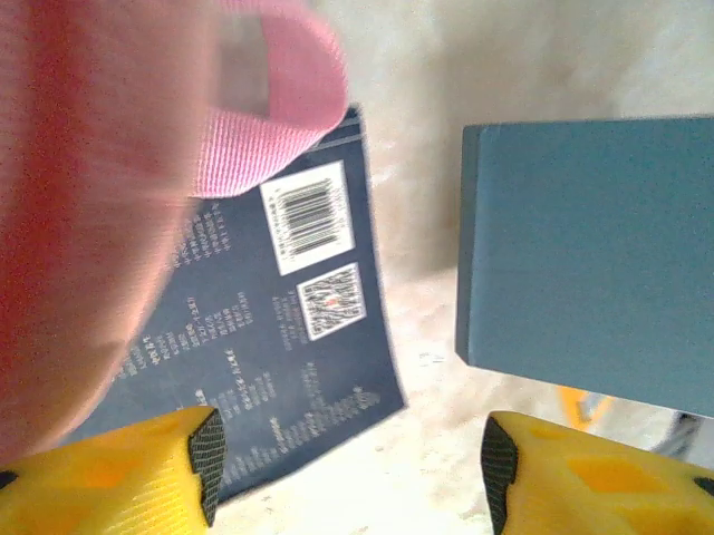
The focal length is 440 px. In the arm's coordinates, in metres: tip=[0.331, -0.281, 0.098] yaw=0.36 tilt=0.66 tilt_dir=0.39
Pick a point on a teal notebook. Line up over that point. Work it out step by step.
Teal notebook: at (586, 255)
Where the gripper would land: (219, 289)
Gap right in the image ≈ 0.098 m
Gap up in the image ≈ 0.012 m
Image right, in the arm's axes = (cos(yaw), sin(yaw)) = (cos(0.36), sin(0.36)) = (0.936, 0.352)
Image up, in the arm's axes = (-sin(yaw), cos(yaw)) = (-0.352, 0.936)
Move = gap right × image right + gap up × image up = 0.098 × (0.936, 0.352) + 0.012 × (-0.352, 0.936) = (0.088, 0.046) m
Goal = tip + move = (0.331, -0.281) + (0.088, 0.046) = (0.419, -0.235) m
Length of the move = √(0.088² + 0.046²) = 0.099 m
Lined up to begin with (within 0.02 m)? 0.099 ≥ 0.02, so no
